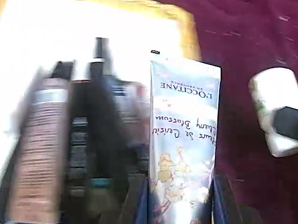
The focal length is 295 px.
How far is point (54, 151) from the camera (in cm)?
16.8
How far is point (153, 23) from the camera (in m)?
0.297
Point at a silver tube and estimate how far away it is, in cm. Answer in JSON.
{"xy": [183, 160], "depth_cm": 11.2}
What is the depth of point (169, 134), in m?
0.114
